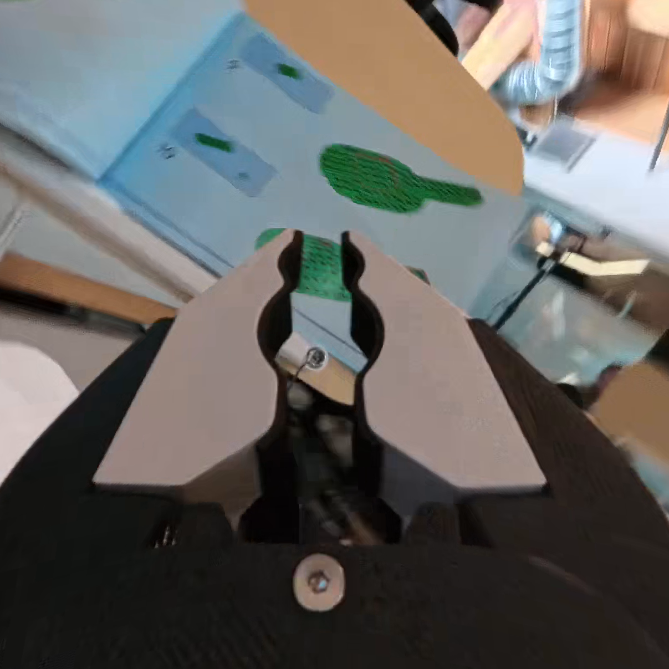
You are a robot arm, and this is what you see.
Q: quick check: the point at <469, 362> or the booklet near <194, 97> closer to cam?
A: the point at <469, 362>
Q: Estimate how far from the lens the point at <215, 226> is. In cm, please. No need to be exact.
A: 23 centimeters
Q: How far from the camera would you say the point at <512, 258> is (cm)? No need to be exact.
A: 375 centimeters
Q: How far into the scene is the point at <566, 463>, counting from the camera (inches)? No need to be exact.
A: 3 inches
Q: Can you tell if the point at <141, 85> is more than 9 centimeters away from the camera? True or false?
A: true
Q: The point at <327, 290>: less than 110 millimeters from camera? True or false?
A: false
